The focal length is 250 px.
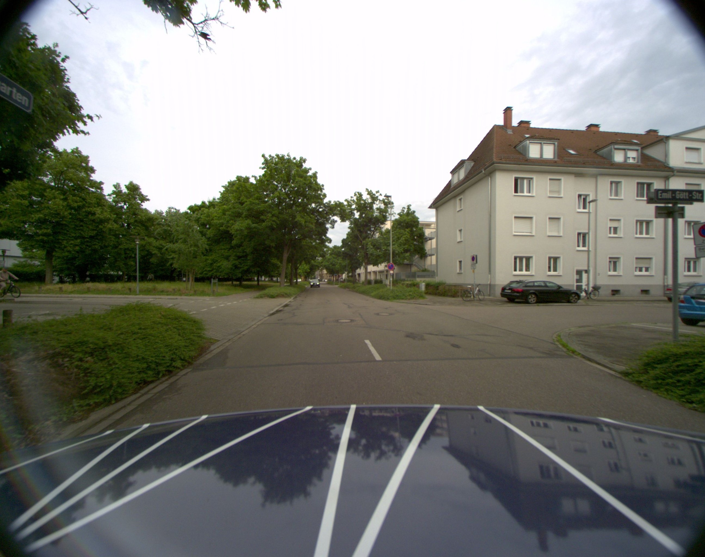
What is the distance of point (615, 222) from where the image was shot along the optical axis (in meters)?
20.2

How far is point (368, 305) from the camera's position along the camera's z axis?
601 inches

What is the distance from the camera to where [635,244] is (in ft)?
66.3

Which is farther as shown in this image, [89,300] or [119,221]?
[119,221]

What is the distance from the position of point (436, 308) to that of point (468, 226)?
40.5 feet

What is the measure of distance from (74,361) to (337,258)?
228 feet

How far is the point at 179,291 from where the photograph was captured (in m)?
20.2

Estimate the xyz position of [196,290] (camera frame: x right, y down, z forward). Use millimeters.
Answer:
(-13114, 787, 20669)

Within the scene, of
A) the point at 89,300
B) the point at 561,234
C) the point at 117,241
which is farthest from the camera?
the point at 117,241

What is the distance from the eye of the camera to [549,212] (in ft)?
63.6

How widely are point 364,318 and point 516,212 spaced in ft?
54.0

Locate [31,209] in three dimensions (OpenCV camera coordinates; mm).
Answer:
(-25072, -5585, 19284)

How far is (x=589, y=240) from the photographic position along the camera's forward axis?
1780 centimetres

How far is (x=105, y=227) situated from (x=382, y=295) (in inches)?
972

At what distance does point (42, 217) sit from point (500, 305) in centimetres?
3251

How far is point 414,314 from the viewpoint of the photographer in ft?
37.1

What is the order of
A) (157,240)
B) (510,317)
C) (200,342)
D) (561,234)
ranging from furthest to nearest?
(157,240)
(561,234)
(510,317)
(200,342)

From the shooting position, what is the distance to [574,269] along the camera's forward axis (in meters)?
19.8

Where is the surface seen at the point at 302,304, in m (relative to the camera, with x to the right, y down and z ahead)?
(-3.43, 1.53, 16.48)

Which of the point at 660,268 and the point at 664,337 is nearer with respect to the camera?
the point at 664,337

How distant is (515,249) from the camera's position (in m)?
19.1

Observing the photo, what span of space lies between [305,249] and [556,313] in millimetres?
26666
